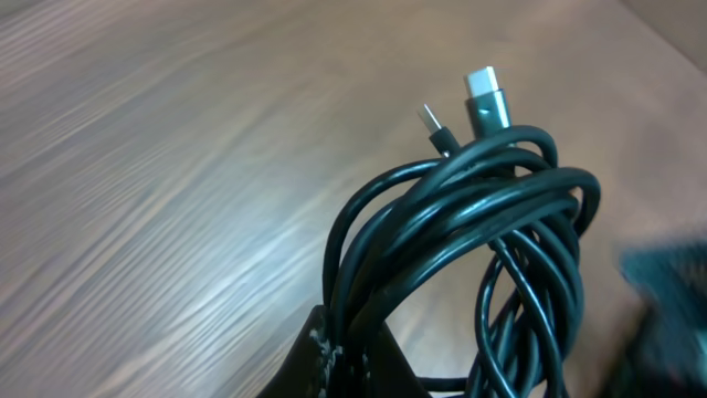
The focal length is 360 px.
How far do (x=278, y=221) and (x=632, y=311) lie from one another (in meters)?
0.433

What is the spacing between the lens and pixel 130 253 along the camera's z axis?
0.338 m

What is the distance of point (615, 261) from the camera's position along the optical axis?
0.446m

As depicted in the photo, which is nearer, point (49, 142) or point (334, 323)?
point (334, 323)

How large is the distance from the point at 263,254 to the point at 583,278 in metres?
0.376

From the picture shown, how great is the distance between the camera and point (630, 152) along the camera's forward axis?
20.04 inches

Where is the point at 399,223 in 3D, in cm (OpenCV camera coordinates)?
(1.1, 0.6, 9.2)

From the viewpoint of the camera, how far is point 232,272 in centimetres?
35.1

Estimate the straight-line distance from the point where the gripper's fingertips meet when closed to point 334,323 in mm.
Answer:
6

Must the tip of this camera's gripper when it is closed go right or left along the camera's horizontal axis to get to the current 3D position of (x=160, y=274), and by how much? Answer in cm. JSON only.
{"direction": "left", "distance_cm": 18.2}

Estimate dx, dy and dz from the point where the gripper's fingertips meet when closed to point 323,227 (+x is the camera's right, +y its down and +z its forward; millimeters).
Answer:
(-33, -4, 288)

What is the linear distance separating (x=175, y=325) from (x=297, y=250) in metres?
0.131

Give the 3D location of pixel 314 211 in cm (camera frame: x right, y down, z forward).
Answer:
(-4.3, 1.3, 38.7)

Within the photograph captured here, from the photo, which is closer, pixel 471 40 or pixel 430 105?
pixel 430 105

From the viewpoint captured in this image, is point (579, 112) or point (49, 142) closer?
point (49, 142)

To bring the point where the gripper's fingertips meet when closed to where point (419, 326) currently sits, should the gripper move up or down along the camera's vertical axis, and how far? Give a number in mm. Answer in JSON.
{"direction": "down", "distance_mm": 98}

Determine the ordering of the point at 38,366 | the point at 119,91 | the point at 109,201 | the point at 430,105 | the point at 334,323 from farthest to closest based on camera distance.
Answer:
the point at 430,105, the point at 119,91, the point at 109,201, the point at 38,366, the point at 334,323

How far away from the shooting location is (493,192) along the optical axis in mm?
92

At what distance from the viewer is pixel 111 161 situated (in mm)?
361

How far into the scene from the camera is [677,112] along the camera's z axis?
0.555 meters

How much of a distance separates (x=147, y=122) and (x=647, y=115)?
0.688 metres

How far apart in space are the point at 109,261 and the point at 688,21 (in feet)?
2.850

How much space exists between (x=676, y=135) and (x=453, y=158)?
0.644 metres

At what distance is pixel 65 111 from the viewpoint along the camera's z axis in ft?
1.205

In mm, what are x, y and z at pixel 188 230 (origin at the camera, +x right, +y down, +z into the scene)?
(-165, 31, 355)

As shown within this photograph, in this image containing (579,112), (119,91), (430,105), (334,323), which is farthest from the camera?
(579,112)

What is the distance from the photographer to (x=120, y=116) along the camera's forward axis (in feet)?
1.237
